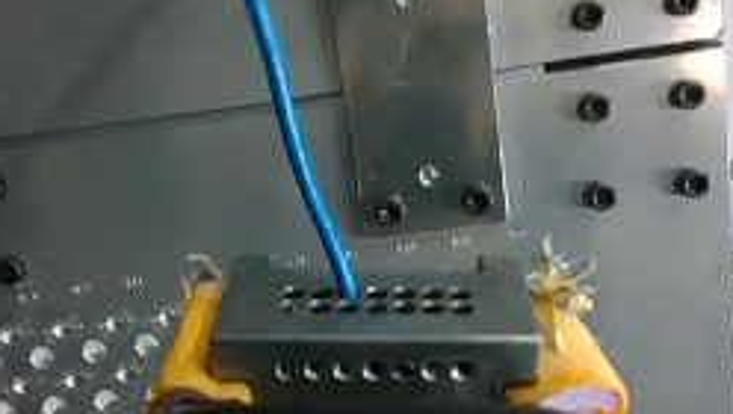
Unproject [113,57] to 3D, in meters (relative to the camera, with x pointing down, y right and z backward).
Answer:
(-0.051, -0.086, -0.311)

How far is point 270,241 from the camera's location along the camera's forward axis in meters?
0.320

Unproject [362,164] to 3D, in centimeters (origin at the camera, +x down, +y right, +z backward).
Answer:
(-1.5, -0.2, -30.8)

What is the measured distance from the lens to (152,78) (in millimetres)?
311

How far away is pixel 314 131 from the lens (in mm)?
311

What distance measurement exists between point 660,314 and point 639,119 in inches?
2.77

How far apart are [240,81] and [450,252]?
0.094 meters

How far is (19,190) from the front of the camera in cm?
32.2

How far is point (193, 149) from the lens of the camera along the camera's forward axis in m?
0.315

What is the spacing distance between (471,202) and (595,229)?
4.6cm

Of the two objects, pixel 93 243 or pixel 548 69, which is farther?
pixel 93 243

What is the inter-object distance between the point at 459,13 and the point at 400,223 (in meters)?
0.072

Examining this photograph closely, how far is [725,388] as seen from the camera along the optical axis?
0.320 meters

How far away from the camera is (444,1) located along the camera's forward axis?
295mm

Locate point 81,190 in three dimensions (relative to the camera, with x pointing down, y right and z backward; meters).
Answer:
(-0.006, -0.102, -0.321)

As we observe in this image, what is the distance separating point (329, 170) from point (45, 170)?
0.101 meters

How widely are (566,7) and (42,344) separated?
22.3 centimetres

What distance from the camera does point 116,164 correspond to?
0.318m

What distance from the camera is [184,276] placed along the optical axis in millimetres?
325
